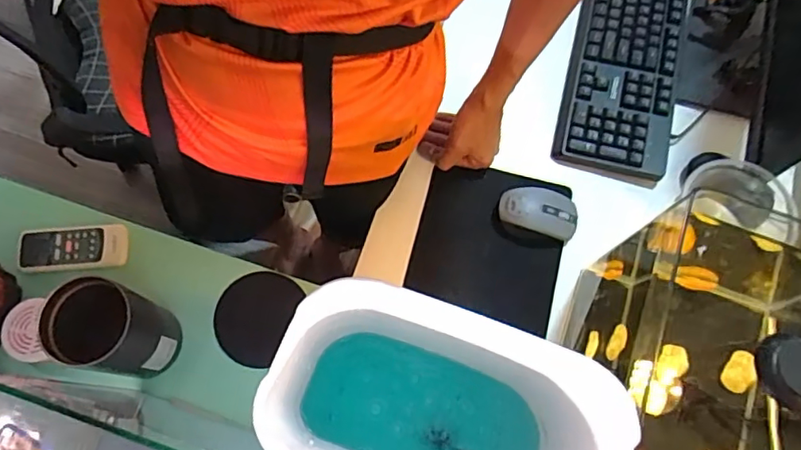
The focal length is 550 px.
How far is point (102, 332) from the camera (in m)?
0.55
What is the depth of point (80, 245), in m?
0.68
